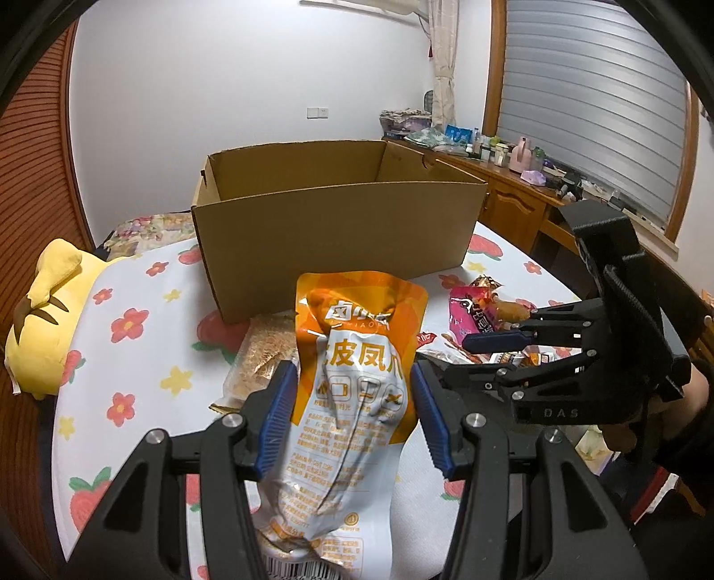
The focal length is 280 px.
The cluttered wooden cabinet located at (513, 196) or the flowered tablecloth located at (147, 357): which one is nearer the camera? The flowered tablecloth.
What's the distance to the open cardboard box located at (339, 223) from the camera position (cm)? Estimated at 22.7 centimeters.
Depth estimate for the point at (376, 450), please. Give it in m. Close to 0.100 meters.
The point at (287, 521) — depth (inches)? The depth is 3.0 inches.
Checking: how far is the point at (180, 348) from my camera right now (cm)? That's 21.5 centimeters.
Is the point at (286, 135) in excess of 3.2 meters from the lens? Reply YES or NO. NO
